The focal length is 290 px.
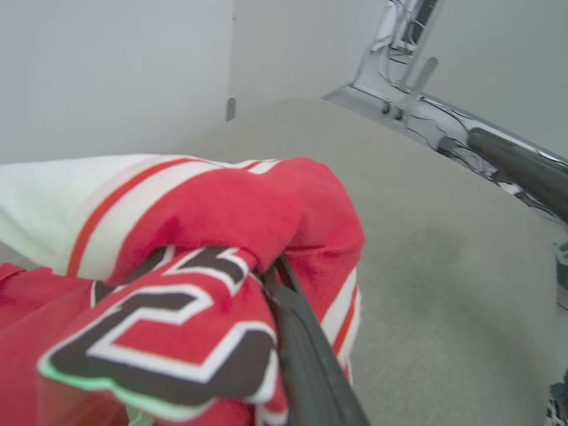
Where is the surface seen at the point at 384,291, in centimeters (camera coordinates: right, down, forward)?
(9.4, 7.4, 29.0)

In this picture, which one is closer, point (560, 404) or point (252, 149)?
point (560, 404)

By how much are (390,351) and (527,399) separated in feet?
0.44

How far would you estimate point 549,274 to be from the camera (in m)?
0.38

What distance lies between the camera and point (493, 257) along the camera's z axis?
0.37m

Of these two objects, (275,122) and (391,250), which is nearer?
(391,250)

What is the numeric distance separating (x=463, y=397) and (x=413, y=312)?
0.240ft

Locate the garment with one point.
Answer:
(207,219)

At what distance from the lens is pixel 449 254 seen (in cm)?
34.8

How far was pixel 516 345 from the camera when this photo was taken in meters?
0.30

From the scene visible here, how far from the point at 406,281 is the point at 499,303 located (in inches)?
4.22

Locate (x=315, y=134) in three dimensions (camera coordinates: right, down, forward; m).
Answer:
(0.047, -0.121, 0.453)

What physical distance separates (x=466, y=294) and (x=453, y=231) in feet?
0.28

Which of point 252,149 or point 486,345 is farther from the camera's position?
point 252,149

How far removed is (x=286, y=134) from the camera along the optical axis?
0.44m

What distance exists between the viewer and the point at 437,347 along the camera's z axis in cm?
27.1

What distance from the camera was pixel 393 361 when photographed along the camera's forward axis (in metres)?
0.25

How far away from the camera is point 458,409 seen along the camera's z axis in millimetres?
244
